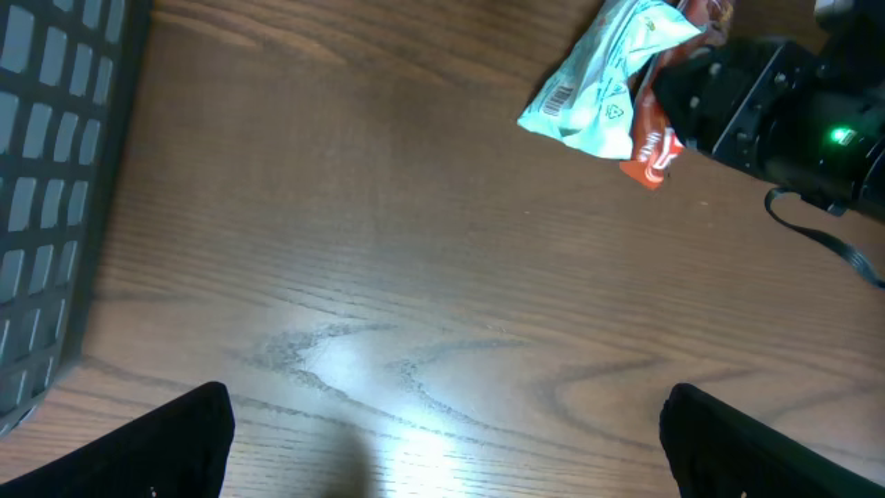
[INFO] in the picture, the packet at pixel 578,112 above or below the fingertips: above
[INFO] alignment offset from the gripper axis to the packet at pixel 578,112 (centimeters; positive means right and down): +8.7, -2.4
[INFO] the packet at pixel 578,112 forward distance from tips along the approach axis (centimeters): 23.3
